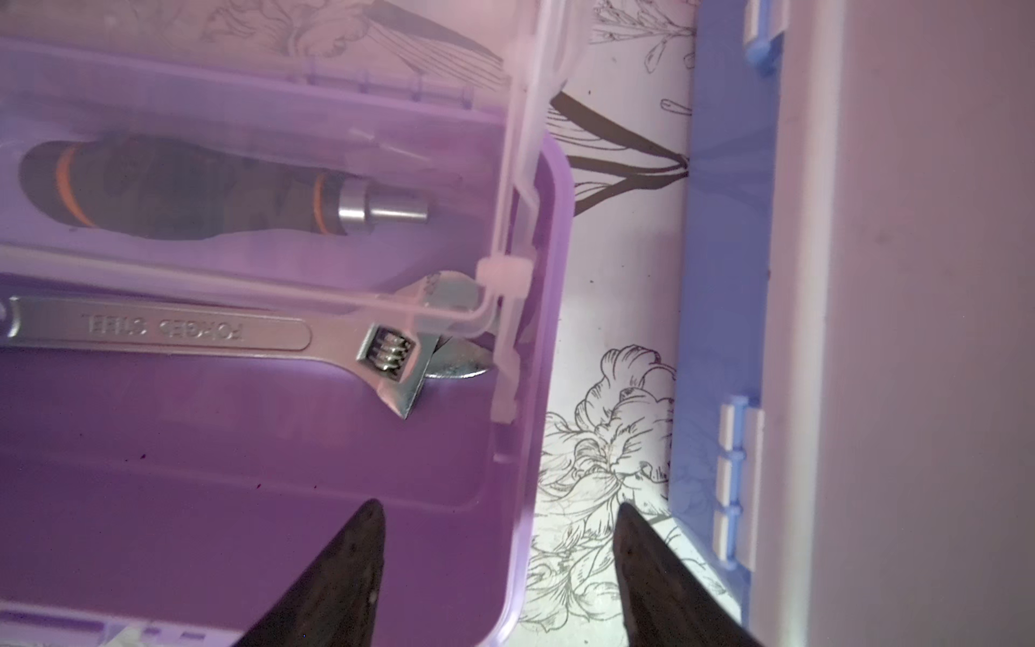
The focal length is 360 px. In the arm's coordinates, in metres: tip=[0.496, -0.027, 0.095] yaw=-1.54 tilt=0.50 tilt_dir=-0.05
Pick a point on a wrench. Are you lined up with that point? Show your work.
Wrench: at (196, 330)
Going straight down, the gripper lands at: (502, 505)
Gap right in the image: about -0.141 m
Gap up in the image: about 0.049 m
Image right, in the arm's axes = (cos(yaw), sin(yaw)) = (cos(-1.54), sin(-1.54)) = (0.031, -1.000)
Image up, in the arm's axes = (-sin(yaw), cos(yaw)) = (1.000, 0.031)
Move = gap right * image right + gap up * image up = -0.141 * (0.031, -1.000) + 0.049 * (1.000, 0.031) = (0.045, 0.143) m
Target = tip + move = (0.496, -0.027) + (0.045, 0.143) = (0.541, 0.116) m
Length of the move = sqrt(0.045^2 + 0.143^2) = 0.150 m
Lined up (within 0.02 m)? 0.150 >= 0.02, so no
